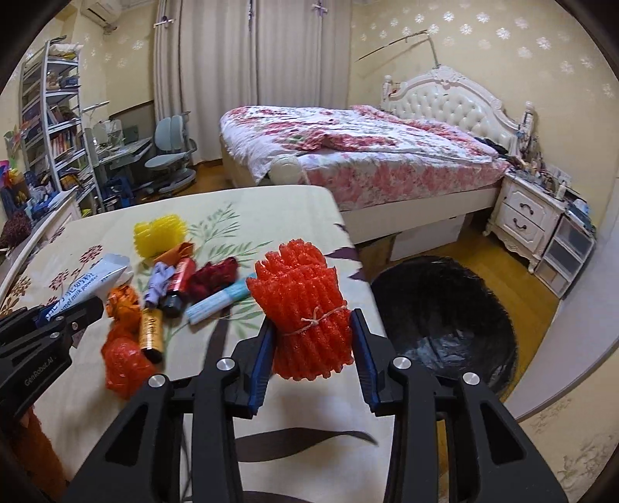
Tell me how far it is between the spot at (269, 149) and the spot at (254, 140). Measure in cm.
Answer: 14.3 centimeters
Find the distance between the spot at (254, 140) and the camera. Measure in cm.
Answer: 76.3 centimeters
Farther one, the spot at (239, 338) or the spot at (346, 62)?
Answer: the spot at (346, 62)
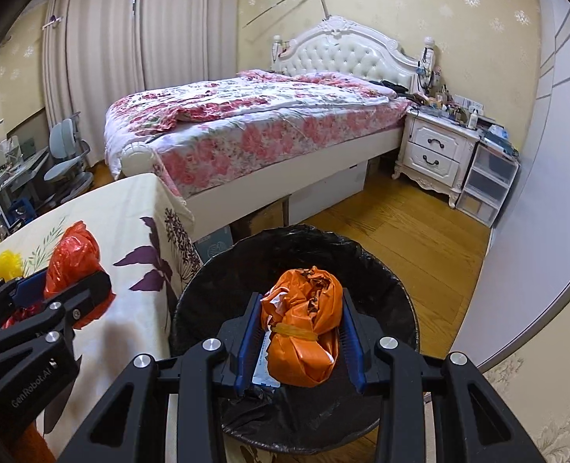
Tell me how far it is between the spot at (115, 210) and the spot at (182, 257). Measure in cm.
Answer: 14.6 centimeters
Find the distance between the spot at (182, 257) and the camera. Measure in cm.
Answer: 38.3 centimeters
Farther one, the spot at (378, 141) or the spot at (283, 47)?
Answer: the spot at (283, 47)
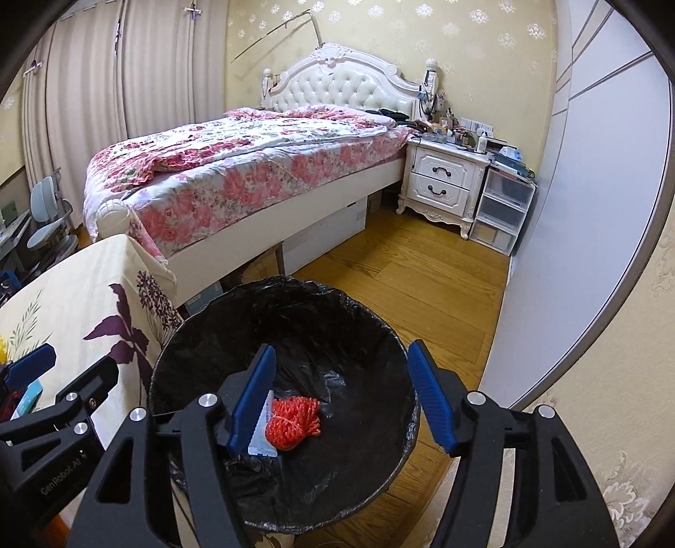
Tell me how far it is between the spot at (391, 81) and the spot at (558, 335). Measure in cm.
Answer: 204.0 centimeters
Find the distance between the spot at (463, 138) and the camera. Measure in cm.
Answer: 140.6 centimeters
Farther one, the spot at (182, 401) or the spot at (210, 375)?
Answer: the spot at (210, 375)
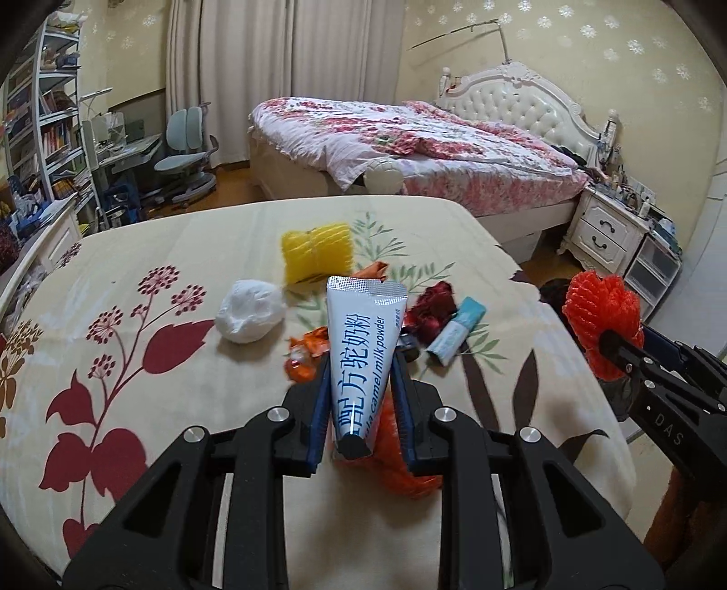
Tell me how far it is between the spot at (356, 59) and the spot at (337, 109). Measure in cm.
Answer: 127.5 centimeters
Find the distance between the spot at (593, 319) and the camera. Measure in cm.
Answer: 13.7 centimeters
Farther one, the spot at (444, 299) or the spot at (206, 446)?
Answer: the spot at (444, 299)
